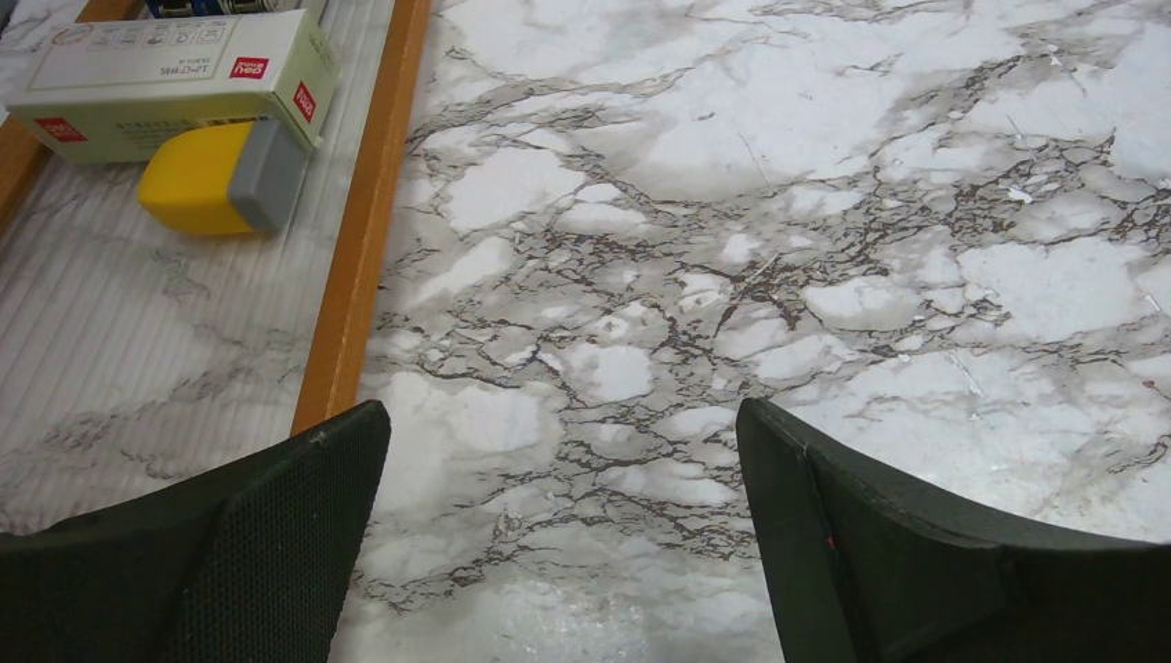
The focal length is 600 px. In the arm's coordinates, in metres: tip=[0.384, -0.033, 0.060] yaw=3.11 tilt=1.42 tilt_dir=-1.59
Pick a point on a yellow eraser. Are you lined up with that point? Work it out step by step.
Yellow eraser: pixel (213, 178)
Where the gripper would land if lowered straight down: (577, 474)
Gap right in the image ≈ -0.135 m
Gap up in the image ≈ 0.106 m
Image right, in the arm's axes = (cos(yaw), sin(yaw)) = (cos(3.11), sin(3.11)) = (-1.000, 0.032)
Image up, in the arm's axes = (-sin(yaw), cos(yaw)) = (-0.032, -1.000)
Move = gap right × image right + gap up × image up = -0.135 × (-1.000, 0.032) + 0.106 × (-0.032, -1.000) = (0.132, -0.110) m
New position = tip + move = (0.384, -0.033) + (0.132, -0.110) = (0.516, -0.143) m
Length of the move = √(0.132² + (-0.110)²) = 0.172 m
Lined up (within 0.02 m)? 0.172 ≥ 0.02, so no
